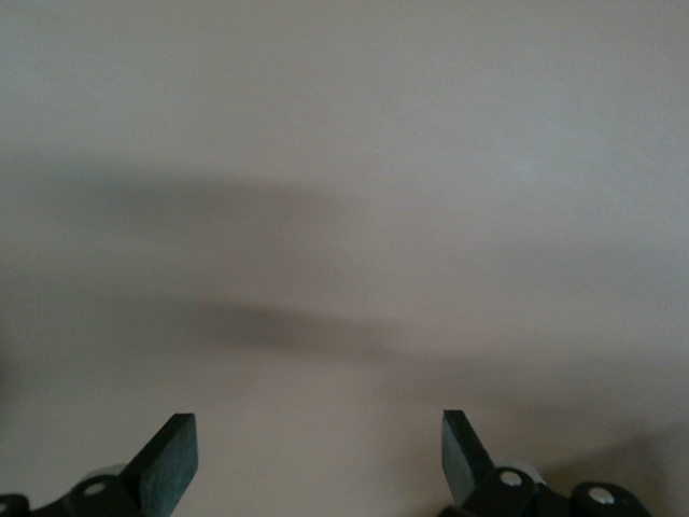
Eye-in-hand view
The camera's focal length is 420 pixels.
please estimate depth for point (262, 170)
Report lengths in cm. Format: JSON
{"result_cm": 23.9}

Depth of point (446, 232) from the viewer (cm)? Format: JSON
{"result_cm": 25.2}

How far is point (571, 161) from where the picture was taken (cm)? Format: JSON
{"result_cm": 24.4}

i need the depth for point (137, 316)
Report lengths in cm. Format: JSON
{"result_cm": 25.8}

Where along the depth axis is point (571, 17), counting from the camera (cm)? Format: JSON
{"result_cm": 22.4}

Estimate depth: point (47, 117). Report lengths in cm. Format: JSON
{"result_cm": 22.6}

